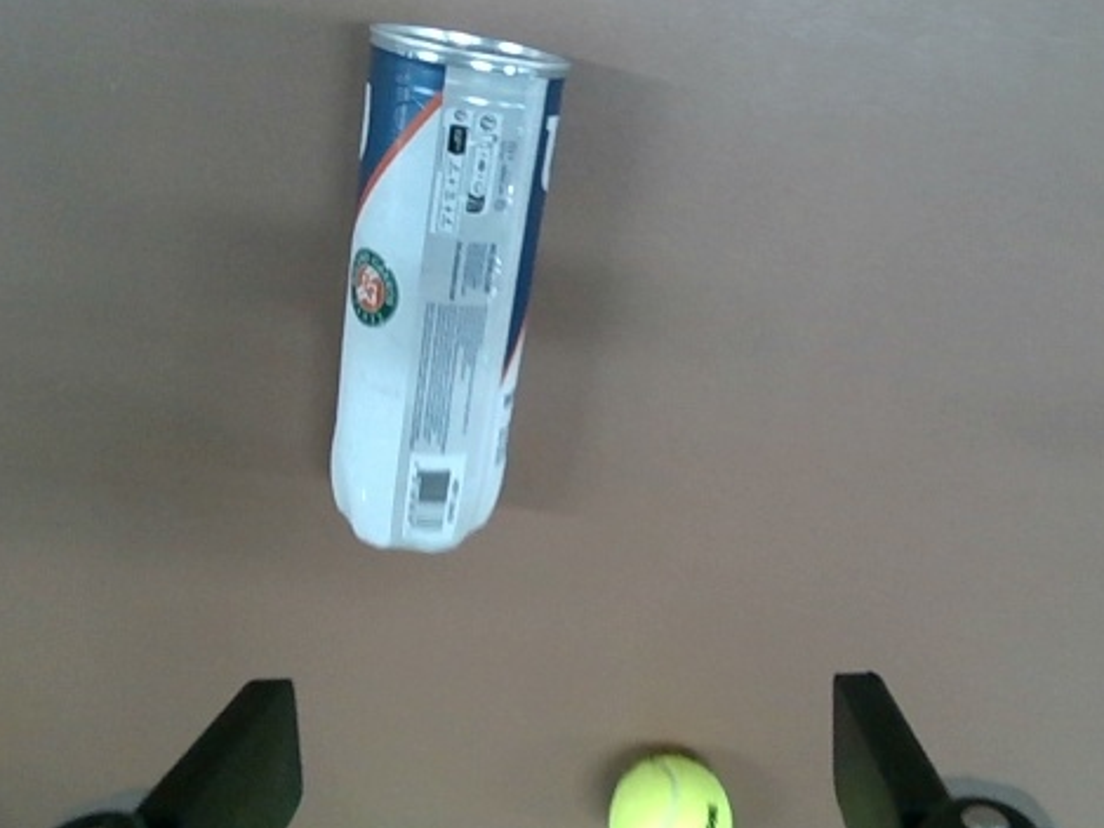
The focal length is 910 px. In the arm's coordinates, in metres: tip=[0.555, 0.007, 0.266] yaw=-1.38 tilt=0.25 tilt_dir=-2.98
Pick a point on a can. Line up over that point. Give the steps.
Can: at (462, 107)
Where the gripper would land: (600, 277)
Error right in the picture ≈ -0.045 m
Error up in the picture ≈ 0.082 m
Picture right, in the arm's axes = (cos(yaw), sin(yaw)) = (cos(-1.38), sin(-1.38)) = (0.190, -0.982)
Picture up, in the arm's axes = (-sin(yaw), cos(yaw)) = (0.982, 0.190)
Move = error right * picture right + error up * picture up = -0.045 * (0.190, -0.982) + 0.082 * (0.982, 0.190) = (0.072, 0.060) m
New position = tip + move = (0.555, 0.007) + (0.072, 0.060) = (0.627, 0.067) m
Distance to move = sqrt(0.072^2 + 0.060^2) = 0.094 m
Lined up to begin with (within 0.02 m)? 0.094 >= 0.02, so no
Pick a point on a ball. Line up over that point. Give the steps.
Ball: at (672, 812)
Where the gripper would land: (600, 277)
Error right in the picture ≈ 0.033 m
Error up in the picture ≈ -0.284 m
Picture right, in the arm's axes = (cos(yaw), sin(yaw)) = (cos(-1.38), sin(-1.38)) = (0.190, -0.982)
Picture up, in the arm's axes = (-sin(yaw), cos(yaw)) = (0.982, 0.190)
Move = error right * picture right + error up * picture up = 0.033 * (0.190, -0.982) + (-0.284) * (0.982, 0.190) = (-0.273, -0.086) m
New position = tip + move = (0.555, 0.007) + (-0.273, -0.086) = (0.282, -0.079) m
Distance to move = sqrt((-0.273)^2 + (-0.086)^2) = 0.286 m
Lined up to begin with (within 0.02 m)? 0.286 >= 0.02, so no
